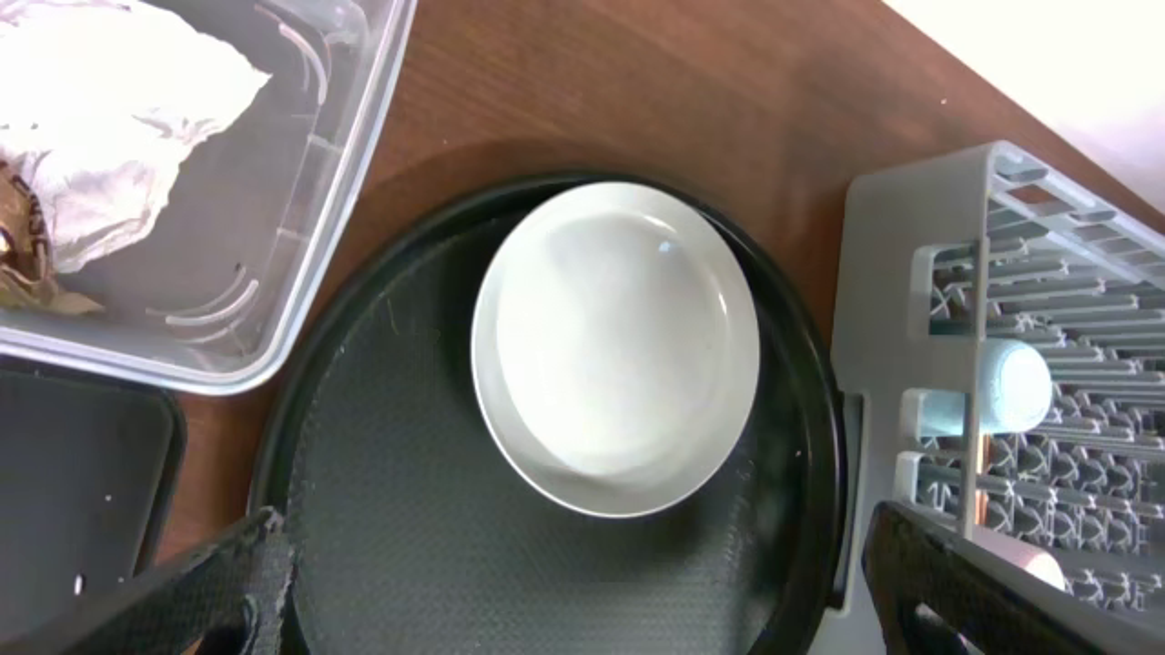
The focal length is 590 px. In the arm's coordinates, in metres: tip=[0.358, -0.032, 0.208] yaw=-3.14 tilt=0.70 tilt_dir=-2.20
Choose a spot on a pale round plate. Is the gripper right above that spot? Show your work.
Pale round plate: at (616, 344)
Going straight down, the gripper lands at: (384, 431)
Error right in the image ≈ 0.130 m
Error up in the image ≈ 0.049 m
Image right, in the arm's axes = (cos(yaw), sin(yaw)) = (cos(-3.14), sin(-3.14)) = (-1.000, -0.002)
Image up, in the arm's axes = (-sin(yaw), cos(yaw)) = (0.002, -1.000)
Move = error right * image right + error up * image up = 0.130 * (-1.000, -0.002) + 0.049 * (0.002, -1.000) = (-0.130, -0.049) m
Goal = tip + move = (0.358, -0.032) + (-0.130, -0.049) = (0.228, -0.081) m
Distance to move = sqrt((-0.130)^2 + (-0.049)^2) = 0.139 m
Lined up (within 0.02 m)? 0.139 >= 0.02, so no
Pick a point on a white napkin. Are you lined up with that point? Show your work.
White napkin: at (122, 84)
Going straight down, the gripper lands at: (384, 431)
Error right in the image ≈ -0.107 m
Error up in the image ≈ 0.136 m
Image right, in the arm's axes = (cos(yaw), sin(yaw)) = (cos(-3.14), sin(-3.14)) = (-1.000, -0.002)
Image up, in the arm's axes = (-sin(yaw), cos(yaw)) = (0.002, -1.000)
Move = error right * image right + error up * image up = -0.107 * (-1.000, -0.002) + 0.136 * (0.002, -1.000) = (0.107, -0.136) m
Goal = tip + move = (0.358, -0.032) + (0.107, -0.136) = (0.465, -0.168) m
Distance to move = sqrt(0.107^2 + (-0.136)^2) = 0.173 m
Lined up (within 0.02 m)? 0.173 >= 0.02, so no
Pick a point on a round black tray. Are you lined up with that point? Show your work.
Round black tray: at (455, 566)
Going straight down, the gripper lands at: (384, 431)
Error right in the image ≈ 0.038 m
Error up in the image ≈ -0.069 m
Image right, in the arm's axes = (cos(yaw), sin(yaw)) = (cos(-3.14), sin(-3.14)) = (-1.000, -0.002)
Image up, in the arm's axes = (-sin(yaw), cos(yaw)) = (0.002, -1.000)
Move = error right * image right + error up * image up = 0.038 * (-1.000, -0.002) + (-0.069) * (0.002, -1.000) = (-0.038, 0.069) m
Goal = tip + move = (0.358, -0.032) + (-0.038, 0.069) = (0.320, 0.037) m
Distance to move = sqrt((-0.038)^2 + 0.069^2) = 0.079 m
Lined up (within 0.02 m)? 0.079 >= 0.02, so no
